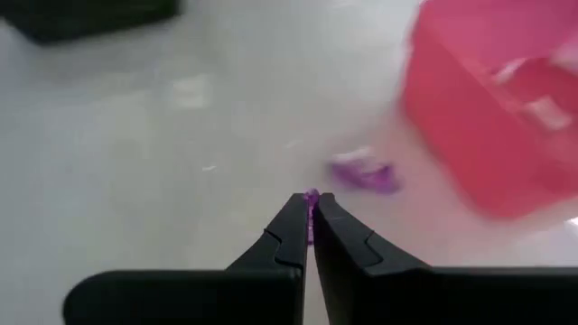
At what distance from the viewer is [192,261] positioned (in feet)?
0.511

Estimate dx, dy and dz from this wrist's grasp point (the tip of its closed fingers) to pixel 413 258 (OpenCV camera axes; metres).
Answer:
(0.017, 0.003, -0.046)

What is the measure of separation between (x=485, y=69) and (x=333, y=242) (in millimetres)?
228

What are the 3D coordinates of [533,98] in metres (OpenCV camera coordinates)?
(0.180, -0.045, 0.213)

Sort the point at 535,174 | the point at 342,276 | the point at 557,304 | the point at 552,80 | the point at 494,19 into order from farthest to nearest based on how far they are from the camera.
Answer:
the point at 552,80 → the point at 494,19 → the point at 535,174 → the point at 342,276 → the point at 557,304

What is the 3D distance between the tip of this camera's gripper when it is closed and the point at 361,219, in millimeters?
68

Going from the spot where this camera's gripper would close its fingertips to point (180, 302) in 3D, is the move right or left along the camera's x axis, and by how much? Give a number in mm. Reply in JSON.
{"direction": "left", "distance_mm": 23}

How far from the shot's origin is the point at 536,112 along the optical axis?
0.203 m

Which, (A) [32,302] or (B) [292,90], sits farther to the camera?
(B) [292,90]

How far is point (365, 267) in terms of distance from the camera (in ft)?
0.196

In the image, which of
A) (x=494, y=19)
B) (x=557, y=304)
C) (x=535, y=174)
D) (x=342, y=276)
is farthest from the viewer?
(x=494, y=19)

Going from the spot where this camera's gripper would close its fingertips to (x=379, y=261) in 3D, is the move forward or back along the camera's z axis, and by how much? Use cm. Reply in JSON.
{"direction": "back", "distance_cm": 4.7}

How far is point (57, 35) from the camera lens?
24.5 centimetres

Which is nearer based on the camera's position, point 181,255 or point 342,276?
point 342,276

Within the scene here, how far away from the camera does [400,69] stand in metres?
0.236

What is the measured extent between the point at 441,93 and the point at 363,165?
0.060m

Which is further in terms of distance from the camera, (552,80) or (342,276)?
(552,80)

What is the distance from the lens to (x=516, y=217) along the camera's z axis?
0.160 meters

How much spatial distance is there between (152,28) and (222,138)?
152mm

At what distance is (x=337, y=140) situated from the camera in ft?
0.651

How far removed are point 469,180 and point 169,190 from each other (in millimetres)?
175

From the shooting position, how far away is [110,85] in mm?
230

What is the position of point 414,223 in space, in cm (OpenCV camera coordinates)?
(7.2, 3.6, 16.6)

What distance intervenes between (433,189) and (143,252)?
17.1cm

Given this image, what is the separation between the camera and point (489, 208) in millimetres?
160

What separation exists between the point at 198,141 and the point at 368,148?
0.374 feet

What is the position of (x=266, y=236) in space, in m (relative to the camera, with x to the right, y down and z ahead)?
(-0.005, 0.019, 0.073)
